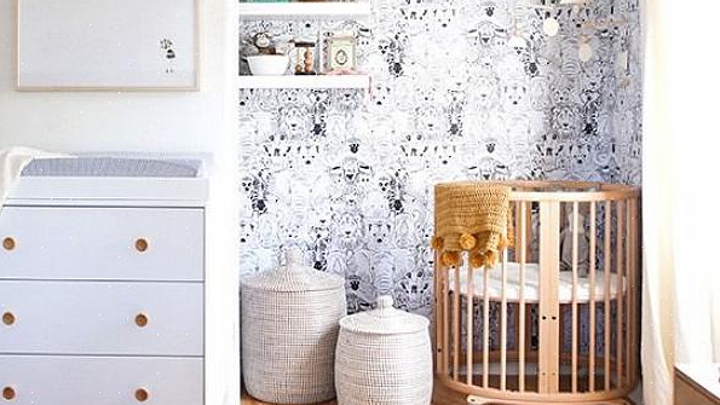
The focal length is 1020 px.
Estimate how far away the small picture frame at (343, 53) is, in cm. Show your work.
Endpoints: (341, 34), (341, 73)
True span ≈ 17.0 cm
Span in pixels = 73 - 34 = 39 px
Depth = focal length × true span / span in pixels = 1020 × 17.0 / 39 = 444.6 cm
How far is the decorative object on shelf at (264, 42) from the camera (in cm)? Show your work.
Endpoints: (252, 43), (274, 43)
True span ≈ 9.5 cm
Span in pixels = 274 - 252 = 22 px
Depth = focal length × true span / span in pixels = 1020 × 9.5 / 22 = 440.5 cm
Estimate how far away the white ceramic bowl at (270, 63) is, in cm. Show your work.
Endpoints: (246, 62), (289, 62)
True span ≈ 18.3 cm
Span in pixels = 289 - 246 = 43 px
Depth = focal length × true span / span in pixels = 1020 × 18.3 / 43 = 434.1 cm
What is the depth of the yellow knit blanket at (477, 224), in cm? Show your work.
Endpoints: (474, 181), (474, 267)
True span ≈ 31.0 cm
Span in pixels = 267 - 181 = 86 px
Depth = focal length × true span / span in pixels = 1020 × 31.0 / 86 = 367.7 cm
